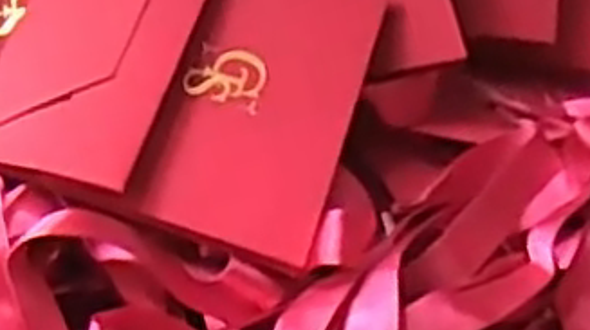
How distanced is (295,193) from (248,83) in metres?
0.054

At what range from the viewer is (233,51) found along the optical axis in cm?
47.2

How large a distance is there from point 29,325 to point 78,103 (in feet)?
0.300

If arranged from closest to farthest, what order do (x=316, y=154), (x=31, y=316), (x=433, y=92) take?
(x=31, y=316), (x=316, y=154), (x=433, y=92)

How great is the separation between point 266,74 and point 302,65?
0.015m

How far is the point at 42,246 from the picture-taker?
0.420m

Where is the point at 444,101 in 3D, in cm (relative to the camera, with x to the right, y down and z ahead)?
(6.4, -2.7, 51.3)

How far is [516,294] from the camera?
43.2cm

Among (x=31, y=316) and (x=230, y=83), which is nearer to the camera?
(x=31, y=316)

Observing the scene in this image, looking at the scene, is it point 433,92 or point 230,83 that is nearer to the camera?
point 230,83

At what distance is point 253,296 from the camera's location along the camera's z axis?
434 millimetres

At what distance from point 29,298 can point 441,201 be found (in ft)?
0.538

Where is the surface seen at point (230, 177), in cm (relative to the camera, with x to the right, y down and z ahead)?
(-2.5, 0.5, 44.2)

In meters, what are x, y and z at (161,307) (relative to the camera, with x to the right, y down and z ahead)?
(-0.049, 0.053, 0.428)

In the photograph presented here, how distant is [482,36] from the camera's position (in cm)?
55.8

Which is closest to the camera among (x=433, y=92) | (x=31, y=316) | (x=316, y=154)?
(x=31, y=316)

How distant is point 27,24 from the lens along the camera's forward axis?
0.470 meters

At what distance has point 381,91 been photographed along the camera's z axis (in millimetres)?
501

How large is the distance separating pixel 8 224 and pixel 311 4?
164 mm

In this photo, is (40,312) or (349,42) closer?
(40,312)

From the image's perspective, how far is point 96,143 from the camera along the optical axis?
42.9 cm

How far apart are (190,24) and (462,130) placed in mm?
124

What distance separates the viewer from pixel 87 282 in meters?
0.457
